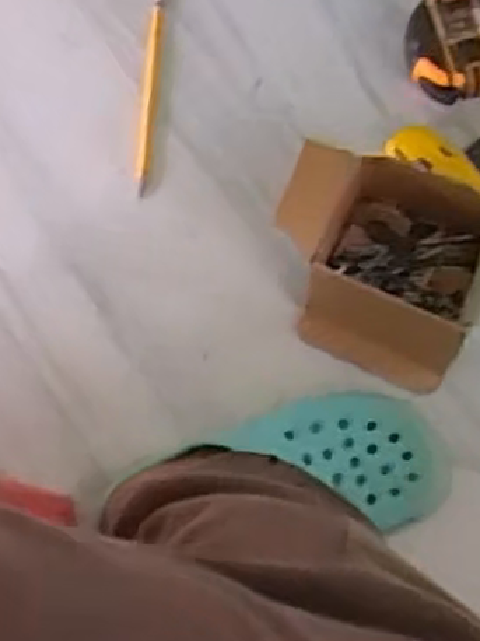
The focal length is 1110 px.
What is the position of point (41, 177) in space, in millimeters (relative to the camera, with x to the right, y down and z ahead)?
(-163, -118, 910)

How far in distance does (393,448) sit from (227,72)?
1.150 feet

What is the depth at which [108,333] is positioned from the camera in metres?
0.90

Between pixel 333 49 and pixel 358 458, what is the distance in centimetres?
35.3

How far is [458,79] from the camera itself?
905mm

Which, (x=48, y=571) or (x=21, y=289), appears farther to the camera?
(x=21, y=289)

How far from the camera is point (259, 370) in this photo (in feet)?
2.90

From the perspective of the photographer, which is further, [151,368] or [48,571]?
[151,368]

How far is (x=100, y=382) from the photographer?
0.90 m

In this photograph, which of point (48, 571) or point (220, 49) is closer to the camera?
point (48, 571)

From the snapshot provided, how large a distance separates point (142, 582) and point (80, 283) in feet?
1.77

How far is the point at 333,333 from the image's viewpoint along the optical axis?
2.795 ft

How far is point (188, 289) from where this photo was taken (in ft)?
2.94

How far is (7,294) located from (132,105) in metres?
0.19

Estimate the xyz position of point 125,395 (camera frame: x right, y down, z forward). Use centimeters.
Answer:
(-9.2, 6.0, 89.5)

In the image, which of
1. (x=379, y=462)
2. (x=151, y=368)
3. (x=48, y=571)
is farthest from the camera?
(x=151, y=368)

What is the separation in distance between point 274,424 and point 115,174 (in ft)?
0.85

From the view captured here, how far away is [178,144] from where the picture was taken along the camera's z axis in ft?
3.02

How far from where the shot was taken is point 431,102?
3.028 feet

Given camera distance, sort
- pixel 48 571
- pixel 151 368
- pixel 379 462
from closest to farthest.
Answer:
pixel 48 571, pixel 379 462, pixel 151 368

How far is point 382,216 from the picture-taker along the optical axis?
87.9cm

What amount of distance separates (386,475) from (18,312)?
1.065 ft

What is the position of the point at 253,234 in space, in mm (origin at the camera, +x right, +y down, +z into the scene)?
(11, -70, 903)
